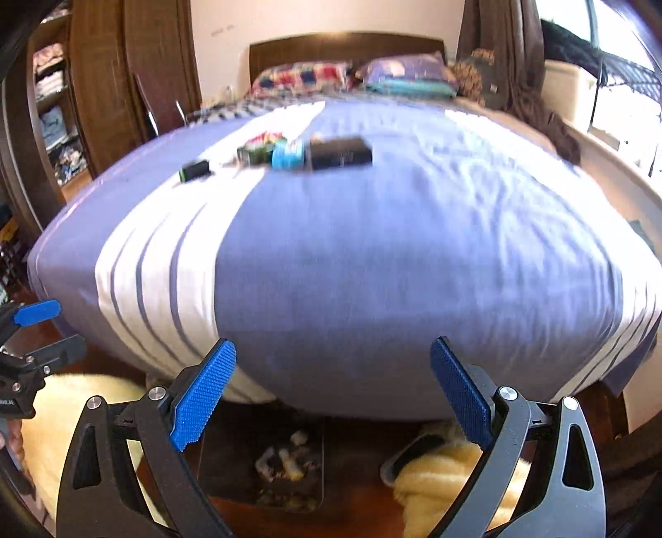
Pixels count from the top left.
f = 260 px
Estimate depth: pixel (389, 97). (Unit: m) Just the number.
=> 1.063
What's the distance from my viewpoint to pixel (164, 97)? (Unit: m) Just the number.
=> 1.220
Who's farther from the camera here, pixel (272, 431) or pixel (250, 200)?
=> pixel (272, 431)
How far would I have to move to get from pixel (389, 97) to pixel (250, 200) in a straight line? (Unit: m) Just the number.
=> 1.233
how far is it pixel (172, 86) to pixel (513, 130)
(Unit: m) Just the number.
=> 2.196
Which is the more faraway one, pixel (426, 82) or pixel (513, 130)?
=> pixel (426, 82)
